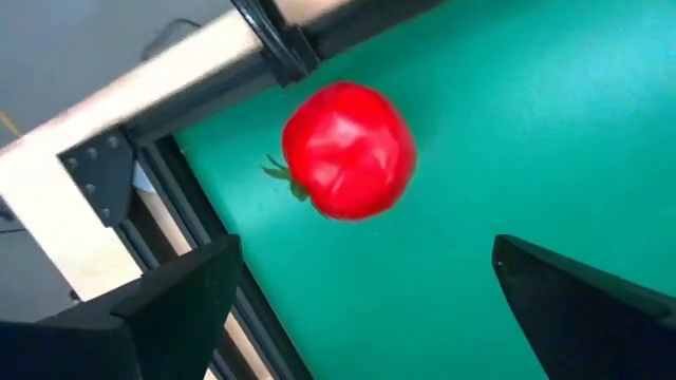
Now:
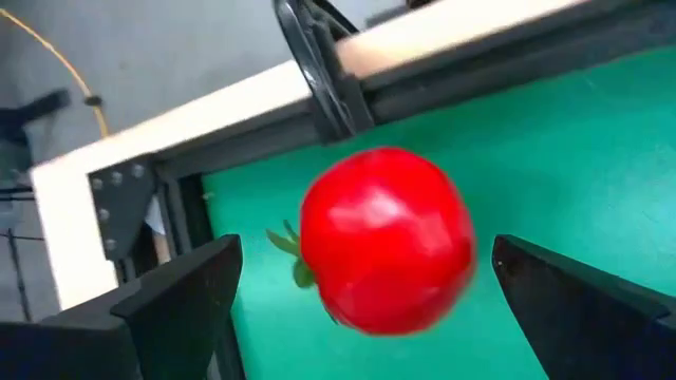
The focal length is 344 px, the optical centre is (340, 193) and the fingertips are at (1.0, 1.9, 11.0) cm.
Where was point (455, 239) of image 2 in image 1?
[400, 143]
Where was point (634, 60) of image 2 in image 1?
out of view
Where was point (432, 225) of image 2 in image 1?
[383, 137]
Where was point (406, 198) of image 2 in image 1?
[361, 122]
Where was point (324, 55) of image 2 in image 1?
[267, 10]
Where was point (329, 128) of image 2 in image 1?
[285, 73]
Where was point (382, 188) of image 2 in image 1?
[342, 117]
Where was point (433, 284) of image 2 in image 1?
[390, 177]
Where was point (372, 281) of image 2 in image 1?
[348, 184]
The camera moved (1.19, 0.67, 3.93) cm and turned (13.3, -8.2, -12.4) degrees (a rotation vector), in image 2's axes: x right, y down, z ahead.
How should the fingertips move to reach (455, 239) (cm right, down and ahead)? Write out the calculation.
In image 1: (400, 143)
Lens distortion: small
Without the rotation = (400, 143) rotated by (-13.3, 8.2, 12.4) degrees = (453, 242)
Shift in y = 242 − 239 = 3 px, too small to triangulate
Estimated depth ≈ 10.6 cm
Right of the camera = (x − centre x) × depth ÷ focal length = (455 − 340) × 10.6 ÷ 344 = 3.5 cm
Down from the camera = (y − centre y) × depth ÷ focal length = (239 − 193) × 10.6 ÷ 344 = 1.4 cm
Offset = (right, down, depth) − fingertips = (3.5, 1.4, 10.6) − (1.0, 1.9, 11.0) = (2.5, -0.5, -0.4) cm
Would the fingertips close on that exact spot? maybe
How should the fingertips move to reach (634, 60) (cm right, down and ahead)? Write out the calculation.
In image 1: out of view, so can't triangulate
Estimated depth ≈ 12.5 cm
Right of the camera = (x − centre x) × depth ÷ focal length = (634 − 340) × 12.5 ÷ 344 = 10.7 cm
Down from the camera = (y − centre y) × depth ÷ focal length = (60 − 193) × 12.5 ÷ 344 = -4.8 cm
Offset = (right, down, depth) − fingertips = (10.7, -4.8, 12.5) − (1.0, 1.9, 11.0) = (9.7, -6.7, 1.5) cm
Would the fingertips close on that exact spot? no
